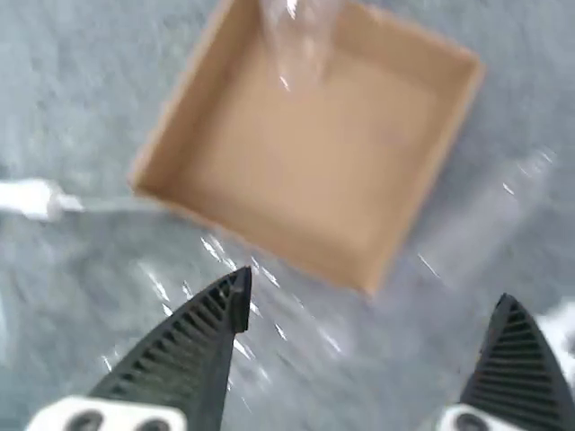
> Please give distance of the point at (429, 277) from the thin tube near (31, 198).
31.5 cm
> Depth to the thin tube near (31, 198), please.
31.0 cm
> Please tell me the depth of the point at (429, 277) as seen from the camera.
32.3 cm
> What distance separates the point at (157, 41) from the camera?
35.4 cm
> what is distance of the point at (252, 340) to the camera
31.3 cm
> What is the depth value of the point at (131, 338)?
30.4 cm
